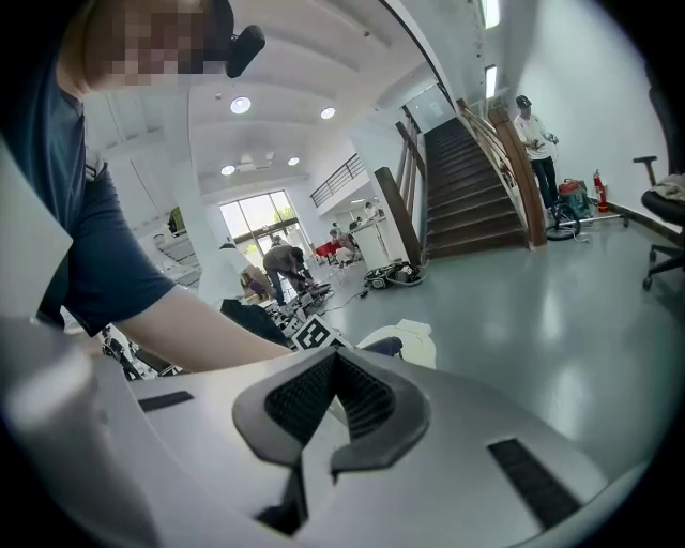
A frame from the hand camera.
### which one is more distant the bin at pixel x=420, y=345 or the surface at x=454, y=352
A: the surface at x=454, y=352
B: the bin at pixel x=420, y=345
A

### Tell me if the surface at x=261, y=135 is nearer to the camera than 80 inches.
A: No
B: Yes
A

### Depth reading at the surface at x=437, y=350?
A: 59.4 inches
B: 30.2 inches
B

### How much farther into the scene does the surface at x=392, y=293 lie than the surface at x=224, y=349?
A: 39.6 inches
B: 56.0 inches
B

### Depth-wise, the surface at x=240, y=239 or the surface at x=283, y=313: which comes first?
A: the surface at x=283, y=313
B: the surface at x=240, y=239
A

